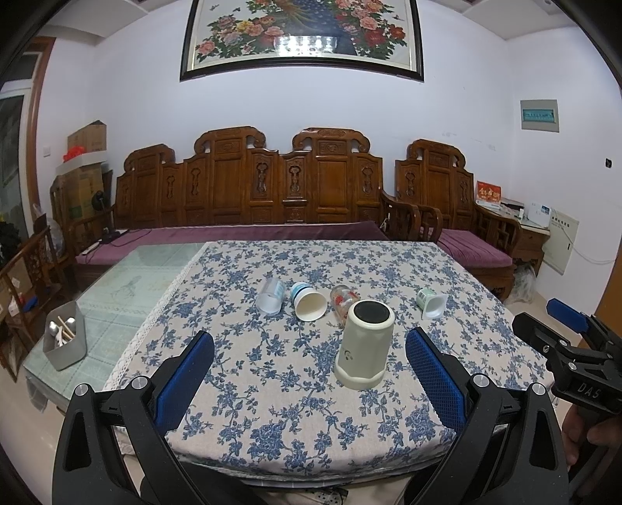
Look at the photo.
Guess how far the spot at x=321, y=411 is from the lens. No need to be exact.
32 centimetres
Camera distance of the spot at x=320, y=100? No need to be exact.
135 centimetres
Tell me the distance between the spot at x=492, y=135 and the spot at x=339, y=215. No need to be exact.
160 centimetres
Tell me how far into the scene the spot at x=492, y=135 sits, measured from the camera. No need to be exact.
139 centimetres
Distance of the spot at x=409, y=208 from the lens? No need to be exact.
107 centimetres
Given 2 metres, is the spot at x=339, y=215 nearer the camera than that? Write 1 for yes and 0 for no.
1
